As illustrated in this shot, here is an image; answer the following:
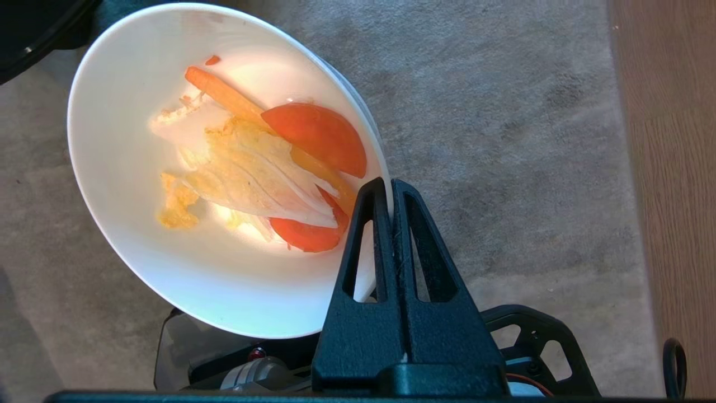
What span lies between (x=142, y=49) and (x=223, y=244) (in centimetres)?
8.5

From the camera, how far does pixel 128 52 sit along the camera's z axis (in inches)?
4.64

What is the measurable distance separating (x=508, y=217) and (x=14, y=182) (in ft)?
3.76

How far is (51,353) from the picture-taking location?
3.099 feet

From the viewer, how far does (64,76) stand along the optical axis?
774 mm

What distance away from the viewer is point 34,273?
89.6cm

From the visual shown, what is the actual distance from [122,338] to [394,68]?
0.94m

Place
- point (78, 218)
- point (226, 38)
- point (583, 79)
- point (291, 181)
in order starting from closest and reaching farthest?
point (226, 38)
point (291, 181)
point (583, 79)
point (78, 218)

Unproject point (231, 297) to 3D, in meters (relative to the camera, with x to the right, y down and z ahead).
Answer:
(-0.055, 0.040, 0.153)

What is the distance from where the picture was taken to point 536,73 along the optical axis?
2.320 ft

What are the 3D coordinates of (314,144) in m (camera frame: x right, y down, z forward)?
(-0.018, -0.023, 0.142)

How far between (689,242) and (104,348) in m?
1.41

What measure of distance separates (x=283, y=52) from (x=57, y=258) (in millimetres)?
1061

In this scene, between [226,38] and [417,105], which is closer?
[226,38]

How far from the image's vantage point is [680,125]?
0.70 m

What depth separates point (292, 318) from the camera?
5.74 inches

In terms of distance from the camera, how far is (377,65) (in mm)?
725

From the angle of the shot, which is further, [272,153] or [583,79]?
[583,79]

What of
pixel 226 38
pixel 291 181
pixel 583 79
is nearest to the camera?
pixel 226 38

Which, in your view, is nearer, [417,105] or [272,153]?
[272,153]

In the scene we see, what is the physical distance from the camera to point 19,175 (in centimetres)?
83.7

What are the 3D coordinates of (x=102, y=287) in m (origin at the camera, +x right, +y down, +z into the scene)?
(-0.644, 0.211, 0.891)

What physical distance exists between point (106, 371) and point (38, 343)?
19.2cm
